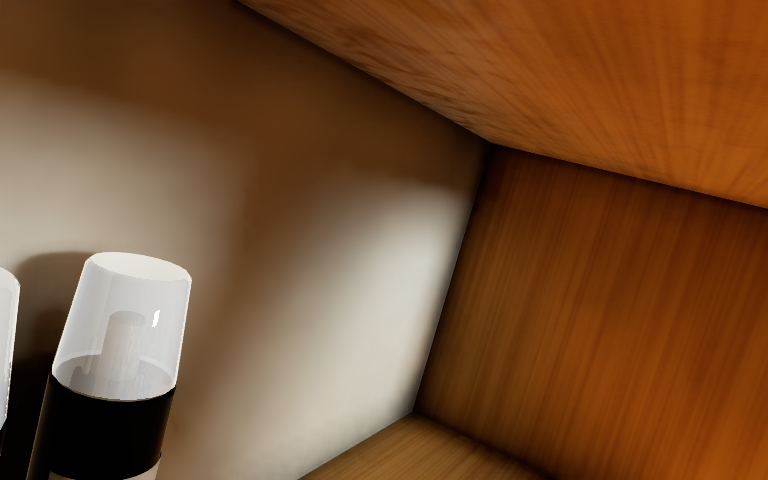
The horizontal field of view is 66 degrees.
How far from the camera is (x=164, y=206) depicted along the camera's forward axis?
273 millimetres

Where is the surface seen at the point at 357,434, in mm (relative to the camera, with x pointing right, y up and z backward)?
(-25, -181, -555)

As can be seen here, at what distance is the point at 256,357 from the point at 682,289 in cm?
39.9

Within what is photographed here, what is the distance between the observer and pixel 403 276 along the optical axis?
538 mm

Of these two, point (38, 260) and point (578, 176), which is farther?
point (578, 176)

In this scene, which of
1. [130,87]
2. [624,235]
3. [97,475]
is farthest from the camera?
[624,235]

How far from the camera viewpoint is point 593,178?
0.589m

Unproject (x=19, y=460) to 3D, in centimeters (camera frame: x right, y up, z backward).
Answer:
(-15.1, -9.1, -24.7)

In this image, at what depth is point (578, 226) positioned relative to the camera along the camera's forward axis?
0.594m

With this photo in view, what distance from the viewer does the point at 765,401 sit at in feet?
1.710

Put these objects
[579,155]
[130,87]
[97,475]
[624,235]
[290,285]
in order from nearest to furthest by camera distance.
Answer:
[97,475], [130,87], [290,285], [579,155], [624,235]

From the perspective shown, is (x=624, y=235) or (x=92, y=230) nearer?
(x=92, y=230)

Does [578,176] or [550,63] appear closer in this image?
[550,63]

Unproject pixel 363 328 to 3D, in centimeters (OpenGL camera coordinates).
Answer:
(-1.7, -7.4, -49.8)

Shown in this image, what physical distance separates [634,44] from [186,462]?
31.3 cm

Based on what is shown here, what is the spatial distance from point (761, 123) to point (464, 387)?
18.40 inches

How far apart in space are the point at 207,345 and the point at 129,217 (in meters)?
0.099

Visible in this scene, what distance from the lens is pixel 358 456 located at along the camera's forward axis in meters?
0.536

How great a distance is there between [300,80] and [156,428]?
0.196 m

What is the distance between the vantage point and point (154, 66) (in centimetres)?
24.7

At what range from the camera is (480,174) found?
2.091 feet

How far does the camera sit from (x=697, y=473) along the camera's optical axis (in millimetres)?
544

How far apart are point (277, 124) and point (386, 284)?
8.68 inches
